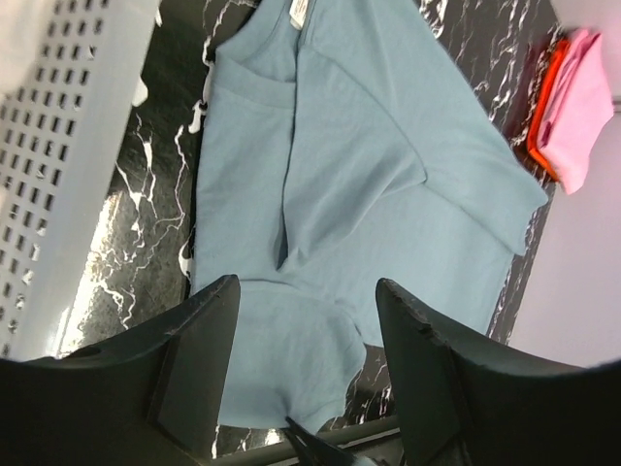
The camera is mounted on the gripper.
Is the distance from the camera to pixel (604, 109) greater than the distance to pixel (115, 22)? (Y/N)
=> Y
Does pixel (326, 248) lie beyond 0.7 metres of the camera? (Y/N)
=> N
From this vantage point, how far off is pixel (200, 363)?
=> 0.100 metres
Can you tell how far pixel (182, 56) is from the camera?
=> 0.257 metres
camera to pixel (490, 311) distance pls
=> 0.721 metres
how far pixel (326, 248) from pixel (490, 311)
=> 0.510 metres
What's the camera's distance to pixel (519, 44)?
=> 0.572 metres
